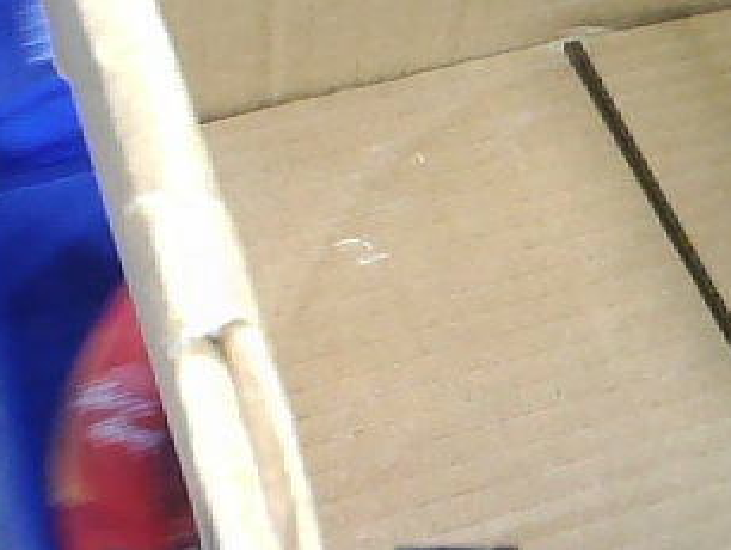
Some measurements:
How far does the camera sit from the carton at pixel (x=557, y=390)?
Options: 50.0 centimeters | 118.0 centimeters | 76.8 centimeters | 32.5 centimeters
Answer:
32.5 centimeters
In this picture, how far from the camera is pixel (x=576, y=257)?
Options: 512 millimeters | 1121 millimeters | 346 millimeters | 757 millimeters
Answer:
346 millimeters
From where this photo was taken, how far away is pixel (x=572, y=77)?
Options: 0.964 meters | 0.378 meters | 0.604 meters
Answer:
0.378 meters
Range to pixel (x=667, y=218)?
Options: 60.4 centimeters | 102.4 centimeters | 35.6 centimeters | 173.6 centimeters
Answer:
35.6 centimeters
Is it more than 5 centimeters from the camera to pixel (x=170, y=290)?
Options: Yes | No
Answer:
Yes
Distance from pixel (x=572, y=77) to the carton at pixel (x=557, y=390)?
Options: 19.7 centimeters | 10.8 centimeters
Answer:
10.8 centimeters
